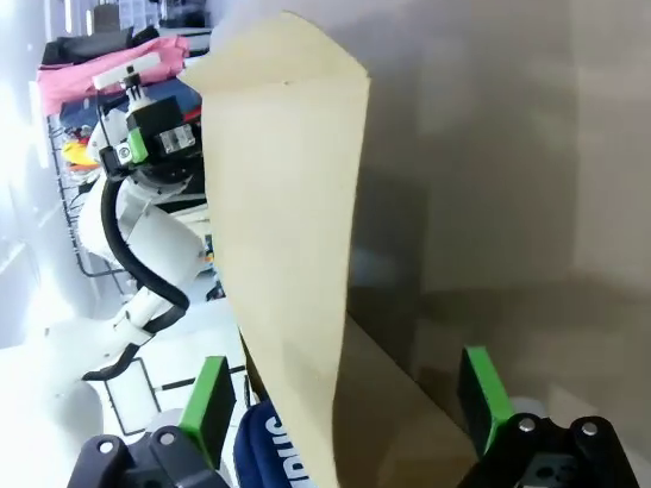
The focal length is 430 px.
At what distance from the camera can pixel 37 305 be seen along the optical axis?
341.6 cm

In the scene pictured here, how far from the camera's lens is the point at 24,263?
3298 millimetres

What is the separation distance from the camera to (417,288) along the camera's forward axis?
227mm

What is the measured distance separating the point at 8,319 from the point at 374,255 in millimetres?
3555

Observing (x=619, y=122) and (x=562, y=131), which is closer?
(x=619, y=122)

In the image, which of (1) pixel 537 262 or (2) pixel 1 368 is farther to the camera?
(2) pixel 1 368

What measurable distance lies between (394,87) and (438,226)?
0.072 meters

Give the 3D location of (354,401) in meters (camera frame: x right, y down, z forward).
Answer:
(0.016, 0.088, 0.230)

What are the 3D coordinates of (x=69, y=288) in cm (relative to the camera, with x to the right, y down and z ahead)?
(-308.9, 54.6, 456.9)

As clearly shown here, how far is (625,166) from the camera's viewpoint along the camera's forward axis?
0.097m

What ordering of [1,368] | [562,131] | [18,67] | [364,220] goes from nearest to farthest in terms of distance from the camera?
[562,131]
[364,220]
[1,368]
[18,67]

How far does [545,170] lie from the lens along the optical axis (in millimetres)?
127

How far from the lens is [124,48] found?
153.5 centimetres

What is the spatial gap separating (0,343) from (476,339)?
341.0cm

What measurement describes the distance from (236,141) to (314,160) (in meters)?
0.100

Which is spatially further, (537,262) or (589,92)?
(537,262)

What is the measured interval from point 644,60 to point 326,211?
9.5 cm

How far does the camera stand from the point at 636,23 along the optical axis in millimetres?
80

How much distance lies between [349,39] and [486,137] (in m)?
0.120

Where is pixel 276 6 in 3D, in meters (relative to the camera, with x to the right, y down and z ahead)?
(-0.043, -0.205, 0.333)

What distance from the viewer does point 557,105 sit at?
11.5 centimetres

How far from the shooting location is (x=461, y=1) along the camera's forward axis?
14.0cm

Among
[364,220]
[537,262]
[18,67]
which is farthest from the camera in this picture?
[18,67]
